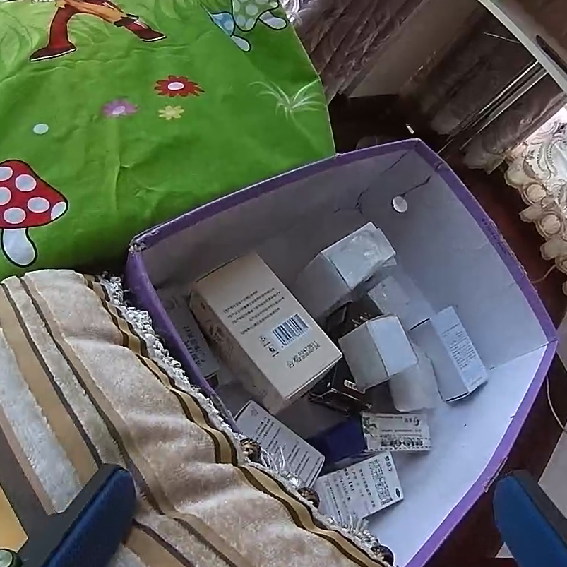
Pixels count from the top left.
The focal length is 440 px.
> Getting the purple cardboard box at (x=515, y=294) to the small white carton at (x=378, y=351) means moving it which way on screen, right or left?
Left.
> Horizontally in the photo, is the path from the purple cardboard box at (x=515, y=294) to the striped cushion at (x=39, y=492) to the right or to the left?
Left.
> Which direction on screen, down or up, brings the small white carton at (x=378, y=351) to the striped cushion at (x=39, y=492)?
Down.
